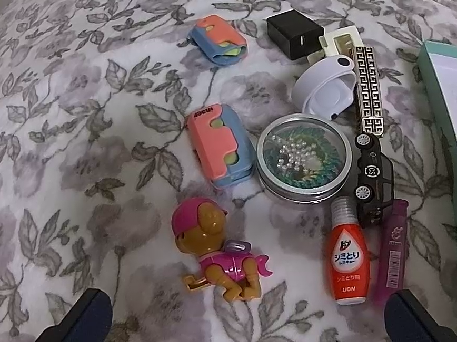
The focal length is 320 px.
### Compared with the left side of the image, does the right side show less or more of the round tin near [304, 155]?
more

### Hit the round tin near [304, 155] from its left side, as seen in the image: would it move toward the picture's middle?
no

